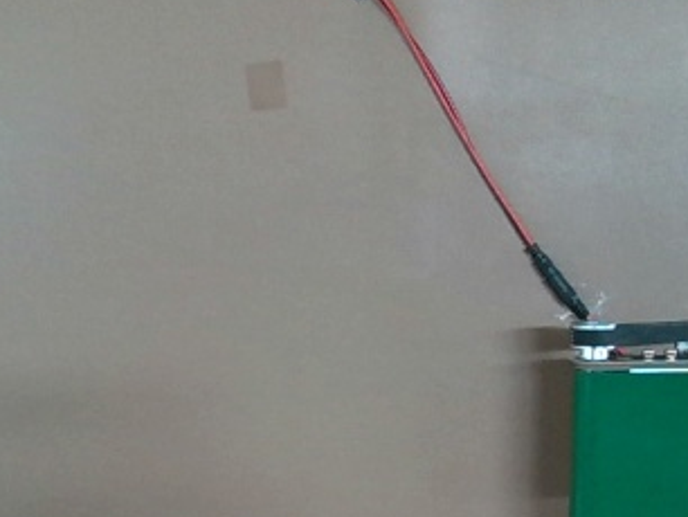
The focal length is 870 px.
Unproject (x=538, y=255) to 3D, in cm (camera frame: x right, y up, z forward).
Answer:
(12.7, 0.1, 57.9)

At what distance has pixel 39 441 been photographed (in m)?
0.58

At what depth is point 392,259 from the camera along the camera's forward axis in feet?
1.90

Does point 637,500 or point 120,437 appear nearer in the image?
point 637,500

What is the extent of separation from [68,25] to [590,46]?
33.1 cm

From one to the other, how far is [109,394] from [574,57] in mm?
375

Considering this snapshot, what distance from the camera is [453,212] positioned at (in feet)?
1.90

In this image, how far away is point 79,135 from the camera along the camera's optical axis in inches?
22.59

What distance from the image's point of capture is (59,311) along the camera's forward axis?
577mm

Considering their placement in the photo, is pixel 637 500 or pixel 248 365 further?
pixel 248 365

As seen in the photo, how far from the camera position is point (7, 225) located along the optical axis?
0.57 meters

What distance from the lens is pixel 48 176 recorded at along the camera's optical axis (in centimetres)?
57.4

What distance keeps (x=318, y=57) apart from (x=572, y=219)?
19.4 cm

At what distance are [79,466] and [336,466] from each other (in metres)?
0.18

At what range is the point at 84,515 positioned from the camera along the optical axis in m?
0.58

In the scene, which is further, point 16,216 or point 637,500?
point 16,216

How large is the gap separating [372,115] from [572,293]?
0.573ft

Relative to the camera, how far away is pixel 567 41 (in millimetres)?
575

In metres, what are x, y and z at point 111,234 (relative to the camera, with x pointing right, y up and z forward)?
(-0.153, 0.014, 0.576)

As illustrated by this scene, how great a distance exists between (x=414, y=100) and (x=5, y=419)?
13.59 inches

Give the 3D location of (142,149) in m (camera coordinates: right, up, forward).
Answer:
(-0.130, 0.069, 0.575)
